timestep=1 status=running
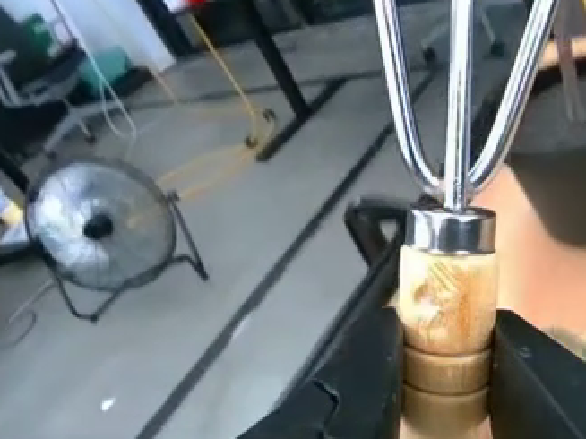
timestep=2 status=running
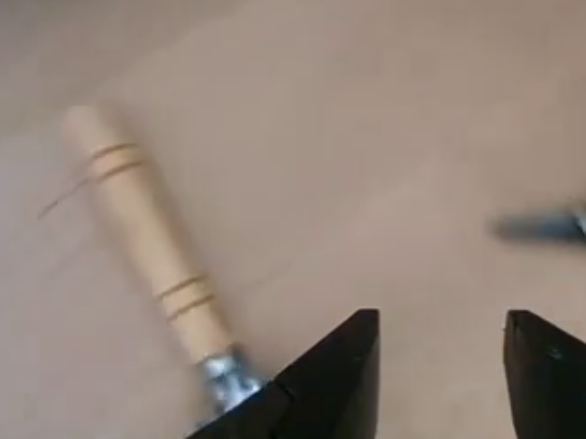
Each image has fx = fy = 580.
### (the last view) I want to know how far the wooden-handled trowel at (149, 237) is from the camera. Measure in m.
0.21 m

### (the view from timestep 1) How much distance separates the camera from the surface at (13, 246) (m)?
3.10 m

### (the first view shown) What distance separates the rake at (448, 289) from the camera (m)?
0.09 m

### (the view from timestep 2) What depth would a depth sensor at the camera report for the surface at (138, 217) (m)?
0.21 m

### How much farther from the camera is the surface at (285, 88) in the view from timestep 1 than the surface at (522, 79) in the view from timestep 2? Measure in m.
2.70 m

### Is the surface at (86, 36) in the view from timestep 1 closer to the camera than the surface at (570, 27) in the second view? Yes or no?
No

